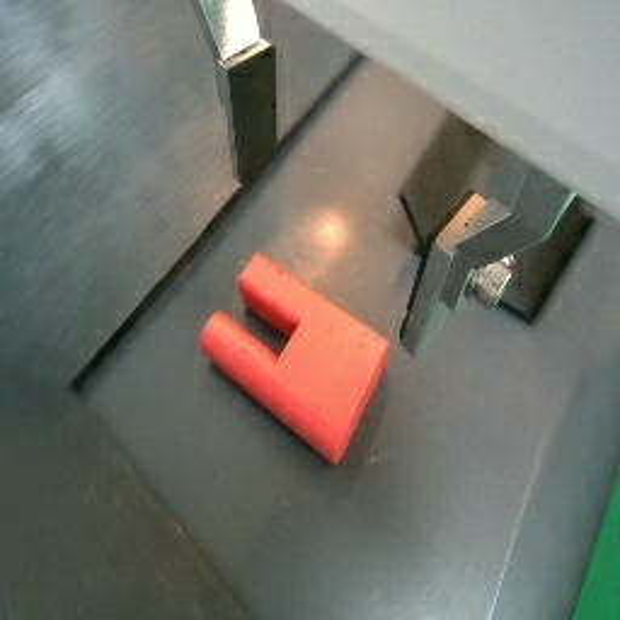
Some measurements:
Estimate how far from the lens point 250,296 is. Estimated at 25.0 centimeters.
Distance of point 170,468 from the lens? It's about 22.3 centimeters away.
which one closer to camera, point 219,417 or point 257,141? Point 257,141 is nearer the lens.
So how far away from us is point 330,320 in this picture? Depth: 23.2 centimeters.
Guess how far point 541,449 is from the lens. Around 21.4 centimeters.
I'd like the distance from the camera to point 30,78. Point 30,78 sits about 23.6 centimeters away.
